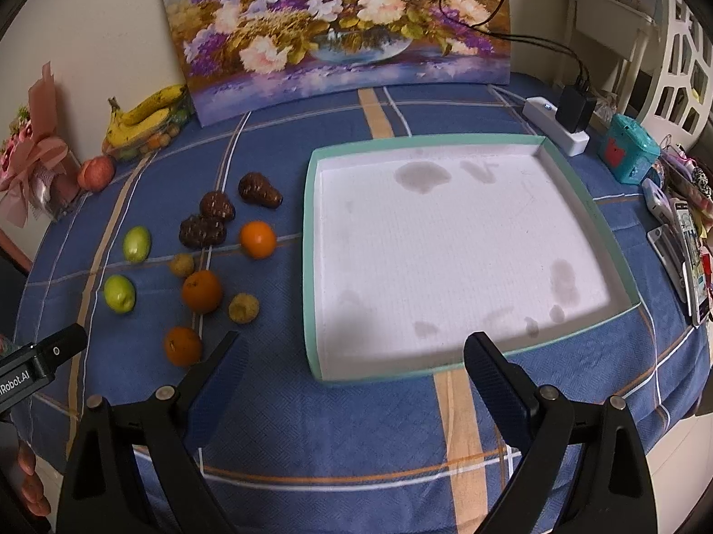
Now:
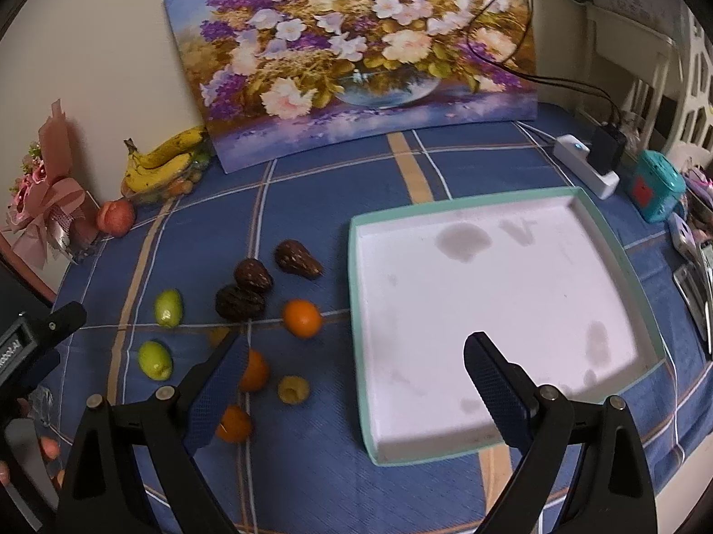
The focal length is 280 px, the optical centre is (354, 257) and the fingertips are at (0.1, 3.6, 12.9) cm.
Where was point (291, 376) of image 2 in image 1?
[242, 294]
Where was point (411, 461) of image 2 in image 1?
[359, 381]
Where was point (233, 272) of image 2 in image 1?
[199, 204]
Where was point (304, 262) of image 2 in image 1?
[264, 190]
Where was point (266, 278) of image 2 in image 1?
[228, 207]
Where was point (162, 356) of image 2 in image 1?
[126, 286]
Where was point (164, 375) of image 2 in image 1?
[126, 306]
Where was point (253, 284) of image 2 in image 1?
[215, 212]
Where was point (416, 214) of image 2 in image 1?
[376, 150]
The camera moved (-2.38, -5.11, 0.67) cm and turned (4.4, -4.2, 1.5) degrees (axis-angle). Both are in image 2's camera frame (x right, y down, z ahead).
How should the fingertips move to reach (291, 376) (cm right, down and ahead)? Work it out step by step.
In image 1: (242, 294)
Lens distortion: too large to triangulate
Estimated depth ≈ 21.6 cm
Right of the camera ≈ -5.3 cm
Down from the camera ≈ 10.0 cm
Offset = (right, down, depth) - fingertips = (-5.3, 10.0, 21.6) - (0.1, 3.6, 12.9) = (-5.4, 6.4, 8.7) cm
Would closing now pinch that exact spot? no
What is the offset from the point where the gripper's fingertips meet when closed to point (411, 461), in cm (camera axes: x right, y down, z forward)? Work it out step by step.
In image 1: (359, 381)
Lens distortion: too large to triangulate
Estimated depth ≈ 15.0 cm
Right of the camera ≈ 3.8 cm
Down from the camera ≈ 13.9 cm
Offset = (right, down, depth) - fingertips = (3.8, 13.9, 15.0) - (0.1, 3.6, 12.9) = (3.7, 10.3, 2.1) cm
Would closing now pinch that exact spot? no
